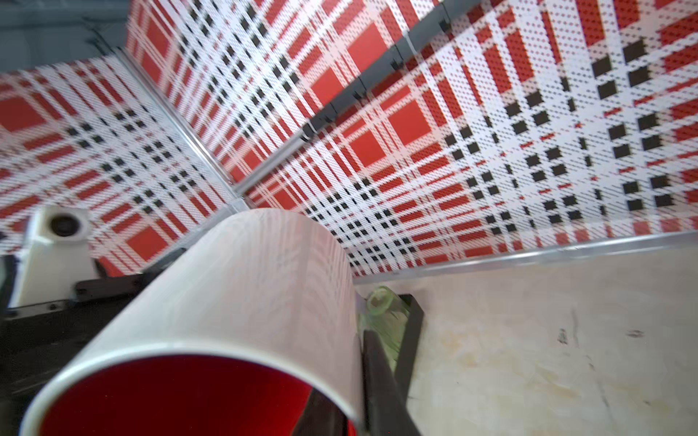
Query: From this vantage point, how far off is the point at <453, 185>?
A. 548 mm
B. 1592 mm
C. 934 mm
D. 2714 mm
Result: A. 548 mm
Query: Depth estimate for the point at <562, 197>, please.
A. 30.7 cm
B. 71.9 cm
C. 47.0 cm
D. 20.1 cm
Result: C. 47.0 cm
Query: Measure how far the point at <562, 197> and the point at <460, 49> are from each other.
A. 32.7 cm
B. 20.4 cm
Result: A. 32.7 cm
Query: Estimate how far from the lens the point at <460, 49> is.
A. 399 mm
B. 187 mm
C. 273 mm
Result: A. 399 mm
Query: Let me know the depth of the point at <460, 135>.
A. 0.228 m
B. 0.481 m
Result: B. 0.481 m
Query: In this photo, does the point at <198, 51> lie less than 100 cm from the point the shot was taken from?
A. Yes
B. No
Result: A. Yes
